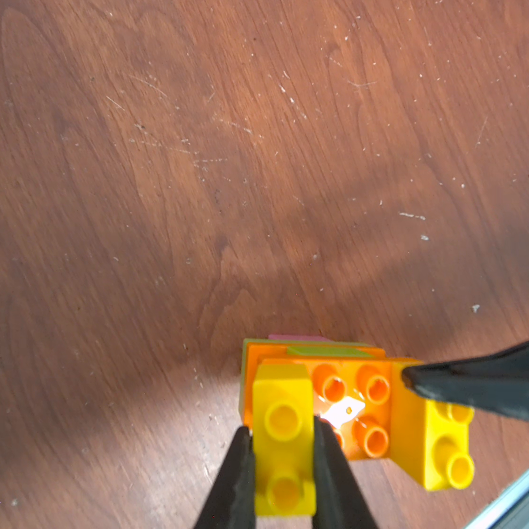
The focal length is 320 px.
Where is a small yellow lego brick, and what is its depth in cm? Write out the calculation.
Location: (280, 388)
Endpoints: (252, 440), (313, 438)
Apparent size = √((313 − 252)² + (440 − 438)²) = 61 px
Actual size ≈ 1.5 cm
Depth = focal length × actual size ÷ apparent size = 320 × 1.5 ÷ 61 = 7.9 cm
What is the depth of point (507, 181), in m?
0.222
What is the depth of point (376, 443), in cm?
11.9
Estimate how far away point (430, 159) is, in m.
0.207
